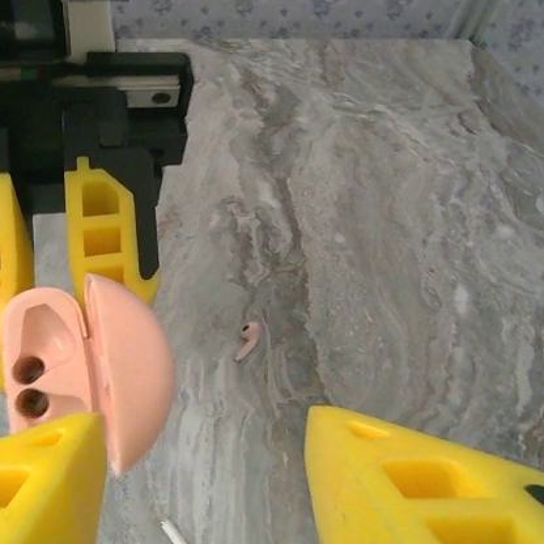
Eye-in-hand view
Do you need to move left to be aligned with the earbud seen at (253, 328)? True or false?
False
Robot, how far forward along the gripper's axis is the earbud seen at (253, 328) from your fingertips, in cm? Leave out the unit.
25.8
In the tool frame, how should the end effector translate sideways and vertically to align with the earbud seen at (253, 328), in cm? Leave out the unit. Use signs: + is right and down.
[4.0, 15.7]
